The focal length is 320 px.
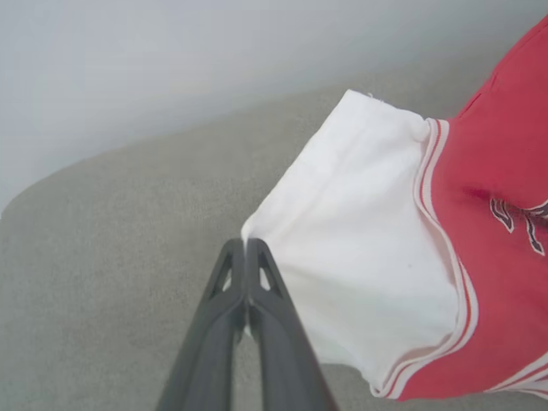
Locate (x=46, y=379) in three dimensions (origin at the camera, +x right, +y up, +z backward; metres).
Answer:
(-0.198, -0.153, -0.265)

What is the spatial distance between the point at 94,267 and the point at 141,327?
0.274 ft

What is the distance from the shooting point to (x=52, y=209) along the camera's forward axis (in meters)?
0.355

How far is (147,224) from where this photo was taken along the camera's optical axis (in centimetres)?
32.9

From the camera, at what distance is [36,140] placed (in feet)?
1.502

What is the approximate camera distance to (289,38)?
466 mm

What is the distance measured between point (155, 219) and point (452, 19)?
21.58 inches

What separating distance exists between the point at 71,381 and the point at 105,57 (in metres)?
0.388

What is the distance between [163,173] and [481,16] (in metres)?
0.564

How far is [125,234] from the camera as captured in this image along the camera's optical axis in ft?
1.066

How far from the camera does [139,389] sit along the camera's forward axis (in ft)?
0.840

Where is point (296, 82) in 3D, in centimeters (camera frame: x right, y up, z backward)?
(3.6, 20.5, -53.4)

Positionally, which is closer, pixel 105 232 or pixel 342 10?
pixel 105 232

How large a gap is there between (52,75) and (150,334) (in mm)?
379

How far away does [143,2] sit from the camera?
369mm

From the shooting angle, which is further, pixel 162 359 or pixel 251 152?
pixel 251 152

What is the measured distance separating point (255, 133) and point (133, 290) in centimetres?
21.6

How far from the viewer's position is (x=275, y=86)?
20.88 inches

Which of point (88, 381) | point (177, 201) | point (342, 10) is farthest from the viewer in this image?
point (342, 10)

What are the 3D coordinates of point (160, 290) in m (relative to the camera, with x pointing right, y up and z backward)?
(-0.105, -0.079, -0.292)

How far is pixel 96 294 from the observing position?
0.297 meters

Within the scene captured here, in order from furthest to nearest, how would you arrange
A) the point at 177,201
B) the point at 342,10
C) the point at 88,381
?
the point at 342,10 > the point at 177,201 > the point at 88,381

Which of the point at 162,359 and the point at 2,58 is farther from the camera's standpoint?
the point at 2,58
